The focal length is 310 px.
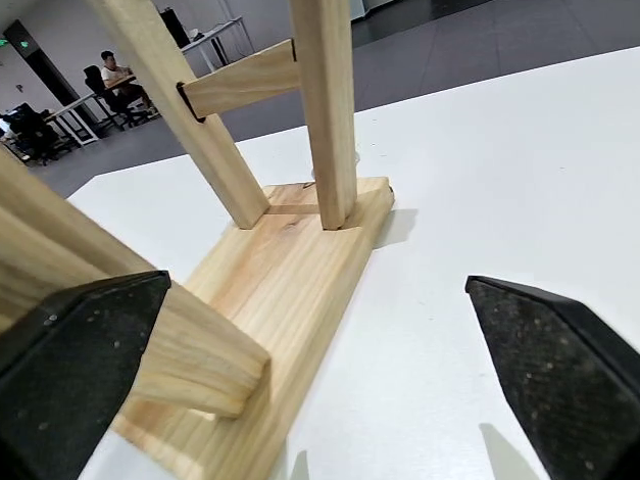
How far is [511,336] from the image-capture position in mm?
75

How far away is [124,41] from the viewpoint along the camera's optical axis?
0.648 ft

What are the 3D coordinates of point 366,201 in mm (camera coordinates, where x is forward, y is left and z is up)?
(244, -37, 30)

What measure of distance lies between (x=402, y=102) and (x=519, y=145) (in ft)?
0.598

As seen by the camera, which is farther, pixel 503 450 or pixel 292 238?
pixel 292 238

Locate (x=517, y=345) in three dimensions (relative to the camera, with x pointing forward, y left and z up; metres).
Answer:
(0.073, -0.047, -0.025)

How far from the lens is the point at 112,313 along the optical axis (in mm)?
73

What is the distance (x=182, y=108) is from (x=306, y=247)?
132 mm

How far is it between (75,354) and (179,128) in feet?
0.683

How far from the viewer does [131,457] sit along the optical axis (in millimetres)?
179

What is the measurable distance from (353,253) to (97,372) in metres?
0.165

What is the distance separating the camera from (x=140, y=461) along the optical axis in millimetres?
176

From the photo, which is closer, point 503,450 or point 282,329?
point 503,450

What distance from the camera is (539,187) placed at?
222 mm

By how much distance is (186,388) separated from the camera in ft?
0.385

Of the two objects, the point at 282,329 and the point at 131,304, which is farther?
the point at 282,329

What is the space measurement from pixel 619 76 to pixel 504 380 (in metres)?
0.352

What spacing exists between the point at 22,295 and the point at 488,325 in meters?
0.127

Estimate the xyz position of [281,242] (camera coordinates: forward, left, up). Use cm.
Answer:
(25.0, 3.1, -0.2)

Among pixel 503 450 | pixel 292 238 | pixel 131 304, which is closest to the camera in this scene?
pixel 131 304

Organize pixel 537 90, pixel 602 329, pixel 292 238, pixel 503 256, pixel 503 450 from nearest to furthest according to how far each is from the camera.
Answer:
pixel 602 329 → pixel 503 450 → pixel 503 256 → pixel 292 238 → pixel 537 90

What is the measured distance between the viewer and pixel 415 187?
27.3cm

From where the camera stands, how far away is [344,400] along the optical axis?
6.31 inches
